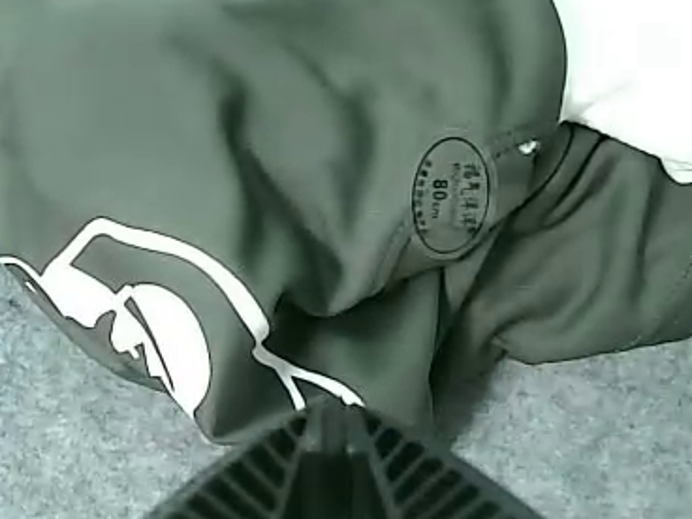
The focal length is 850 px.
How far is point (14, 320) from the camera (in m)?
0.328
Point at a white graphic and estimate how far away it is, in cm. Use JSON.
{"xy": [157, 326], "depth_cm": 23.1}
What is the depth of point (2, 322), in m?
0.329
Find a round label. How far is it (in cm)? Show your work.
Pixel: (454, 173)
Edges: (451, 140), (451, 254)
Size in pixels = 254 - 140 = 114 px
Real size: about 3.2 cm
Depth = focal length * real size / size in pixels = 850 * 3.2 / 114 = 23.9 cm
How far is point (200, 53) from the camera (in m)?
0.224
